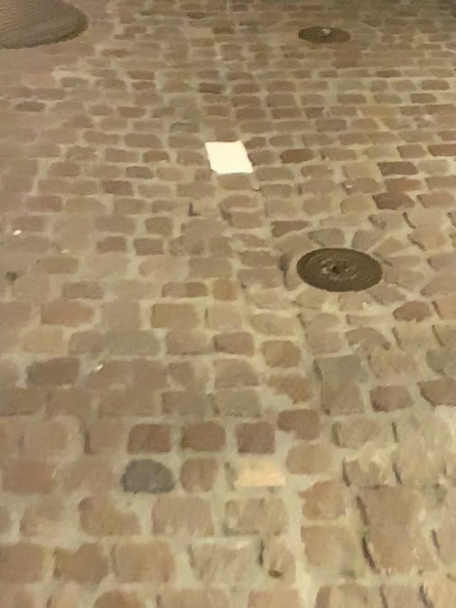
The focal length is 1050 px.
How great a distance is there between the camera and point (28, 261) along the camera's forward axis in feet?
8.04

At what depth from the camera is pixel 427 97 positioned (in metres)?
3.50

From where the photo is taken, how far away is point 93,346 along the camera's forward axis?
7.14 feet

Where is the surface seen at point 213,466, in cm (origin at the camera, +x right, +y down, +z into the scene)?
(-3, 29, 188)

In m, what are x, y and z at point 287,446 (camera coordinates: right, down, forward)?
(0.11, 0.26, 1.94)

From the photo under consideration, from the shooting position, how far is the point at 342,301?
2.39 metres

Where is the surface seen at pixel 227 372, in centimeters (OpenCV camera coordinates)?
(0, 14, 213)

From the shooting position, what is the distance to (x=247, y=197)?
2.82m

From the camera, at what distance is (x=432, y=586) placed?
1.66m

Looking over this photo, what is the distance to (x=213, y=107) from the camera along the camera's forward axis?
11.0ft

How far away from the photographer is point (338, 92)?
3.51 meters

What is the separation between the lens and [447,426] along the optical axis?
2.00 metres
